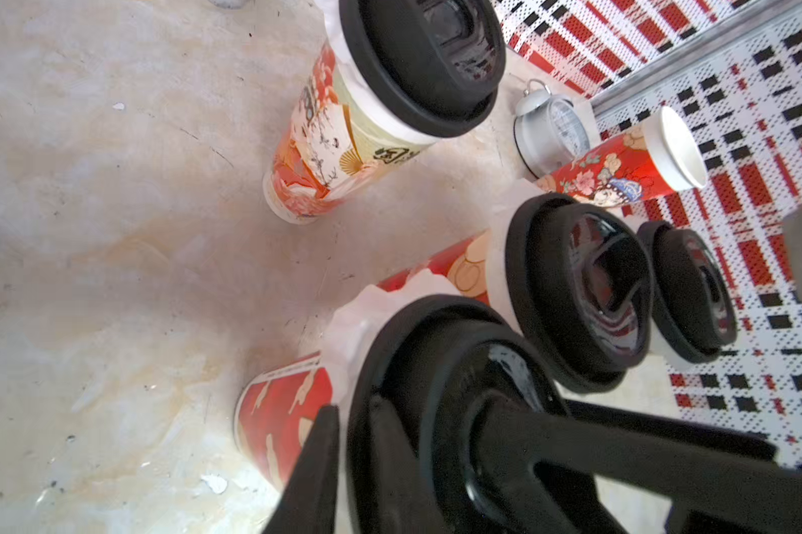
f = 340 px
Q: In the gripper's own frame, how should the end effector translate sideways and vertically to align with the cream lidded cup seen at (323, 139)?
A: left: 15 millimetres / up: 45 millimetres
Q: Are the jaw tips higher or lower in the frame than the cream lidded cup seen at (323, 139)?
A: lower
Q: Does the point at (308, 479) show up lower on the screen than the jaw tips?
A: yes
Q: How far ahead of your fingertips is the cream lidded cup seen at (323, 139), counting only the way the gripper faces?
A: 123 millimetres
